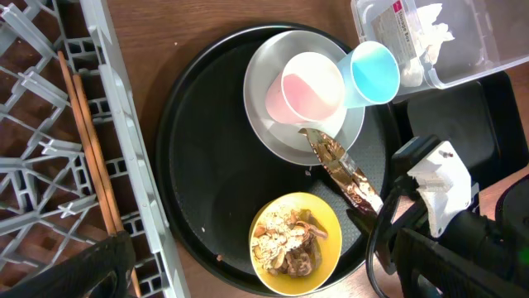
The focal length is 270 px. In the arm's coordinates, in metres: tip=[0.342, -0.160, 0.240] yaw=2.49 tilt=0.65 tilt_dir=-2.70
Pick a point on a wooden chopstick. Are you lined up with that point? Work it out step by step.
Wooden chopstick: pixel (78, 98)
Spot straight below the gripper: (196, 197)
Gap right in the picture: about -0.125 m
Gap up in the picture: about 0.102 m
Picture right, in the arm's axes = (cos(yaw), sin(yaw)) = (cos(2.49), sin(2.49)) = (-0.795, 0.606)
Picture up, in the arm's axes = (-sin(yaw), cos(yaw)) = (-0.606, -0.795)
Move = gap right * picture right + gap up * picture up = -0.125 * (-0.795, 0.606) + 0.102 * (-0.606, -0.795) = (0.038, -0.157) m
Goal = tip + move = (0.342, -0.160) + (0.038, -0.157) = (0.380, -0.317) m
Length of the move = sqrt(0.038^2 + (-0.157)^2) = 0.162 m
Lined up (within 0.02 m)? 0.162 >= 0.02, so no
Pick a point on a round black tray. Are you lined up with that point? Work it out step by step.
Round black tray: pixel (221, 175)
Spot straight below the gripper: (196, 197)
Gap right in the picture: about 0.030 m
Gap up in the picture: about 0.027 m
Picture right, in the arm's axes = (cos(yaw), sin(yaw)) = (cos(2.49), sin(2.49)) = (-0.795, 0.606)
Picture up, in the arm's axes = (-sin(yaw), cos(yaw)) = (-0.606, -0.795)
Move = gap right * picture right + gap up * picture up = 0.030 * (-0.795, 0.606) + 0.027 * (-0.606, -0.795) = (-0.040, -0.003) m
Goal = tip + move = (0.342, -0.160) + (-0.040, -0.003) = (0.302, -0.163) m
Length of the move = sqrt((-0.040)^2 + (-0.003)^2) = 0.040 m
Lined up (within 0.02 m)? 0.040 >= 0.02, so no
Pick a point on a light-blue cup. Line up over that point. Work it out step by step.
Light-blue cup: pixel (368, 67)
Spot straight below the gripper: (196, 197)
Gap right in the picture: about 0.214 m
Gap up in the picture: about 0.173 m
Picture right, in the arm's axes = (cos(yaw), sin(yaw)) = (cos(2.49), sin(2.49)) = (-0.795, 0.606)
Picture up, in the arm's axes = (-sin(yaw), cos(yaw)) = (-0.606, -0.795)
Move = gap right * picture right + gap up * picture up = 0.214 * (-0.795, 0.606) + 0.173 * (-0.606, -0.795) = (-0.275, -0.008) m
Goal = tip + move = (0.342, -0.160) + (-0.275, -0.008) = (0.067, -0.168) m
Length of the move = sqrt((-0.275)^2 + (-0.008)^2) = 0.275 m
Lined up before the move (within 0.02 m)? 0.275 >= 0.02, so no
